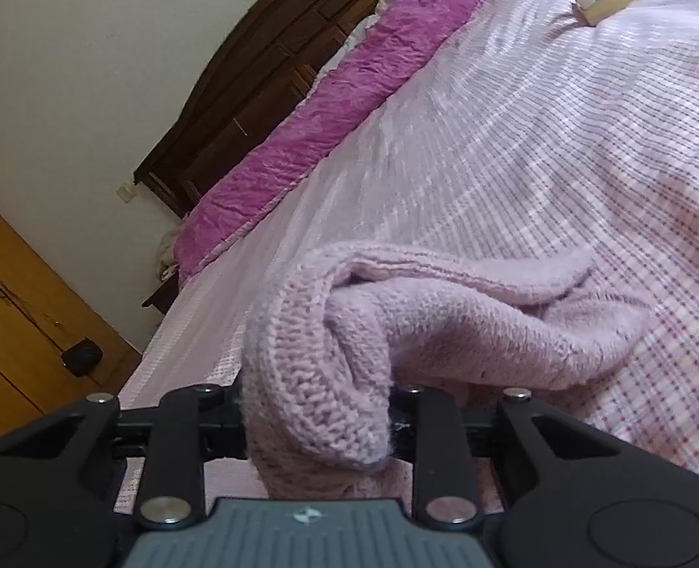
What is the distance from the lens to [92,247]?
248.9cm

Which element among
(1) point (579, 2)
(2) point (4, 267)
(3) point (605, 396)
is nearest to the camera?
(3) point (605, 396)

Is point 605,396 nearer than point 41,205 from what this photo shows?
Yes

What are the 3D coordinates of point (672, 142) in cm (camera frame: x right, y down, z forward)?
(21.2, -8.6, 25.3)

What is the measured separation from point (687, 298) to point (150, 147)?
2423mm

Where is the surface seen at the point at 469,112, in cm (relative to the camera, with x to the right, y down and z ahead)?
(18.7, -26.0, 69.3)

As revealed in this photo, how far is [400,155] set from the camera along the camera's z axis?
2.679 ft

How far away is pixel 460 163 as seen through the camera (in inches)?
20.98

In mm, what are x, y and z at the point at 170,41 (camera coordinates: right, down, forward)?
(-833, -1137, 1959)

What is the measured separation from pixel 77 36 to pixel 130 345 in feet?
6.059

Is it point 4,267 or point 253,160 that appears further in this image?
point 4,267

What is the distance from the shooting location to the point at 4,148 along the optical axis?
2.202m

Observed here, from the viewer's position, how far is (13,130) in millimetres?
2150

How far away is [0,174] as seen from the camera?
89.64 inches

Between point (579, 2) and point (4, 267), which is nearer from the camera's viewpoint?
point (579, 2)

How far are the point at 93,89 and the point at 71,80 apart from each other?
15.3 centimetres

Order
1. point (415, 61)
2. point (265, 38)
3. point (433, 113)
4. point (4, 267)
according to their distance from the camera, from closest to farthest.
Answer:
point (433, 113) < point (415, 61) < point (265, 38) < point (4, 267)

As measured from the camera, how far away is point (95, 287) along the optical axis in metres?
2.620

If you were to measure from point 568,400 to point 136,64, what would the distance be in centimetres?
240.6

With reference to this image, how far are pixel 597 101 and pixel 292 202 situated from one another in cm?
103.0

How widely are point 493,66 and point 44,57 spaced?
2.344 meters

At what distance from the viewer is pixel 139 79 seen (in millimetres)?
2046

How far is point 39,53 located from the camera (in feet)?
6.415
